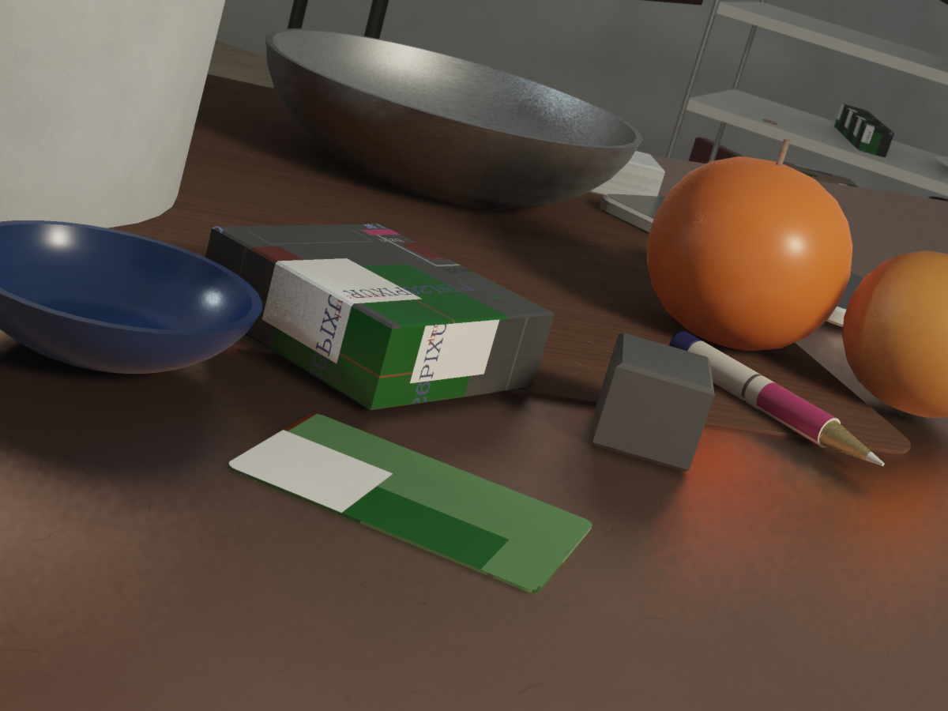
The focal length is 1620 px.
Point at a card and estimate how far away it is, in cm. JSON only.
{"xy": [417, 500], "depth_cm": 41.9}
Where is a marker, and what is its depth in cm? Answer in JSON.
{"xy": [776, 400], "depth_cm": 55.9}
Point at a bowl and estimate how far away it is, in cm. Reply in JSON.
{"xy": [118, 295], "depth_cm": 48.4}
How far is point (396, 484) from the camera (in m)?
0.425
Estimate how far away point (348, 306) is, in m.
0.470
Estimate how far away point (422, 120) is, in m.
0.674
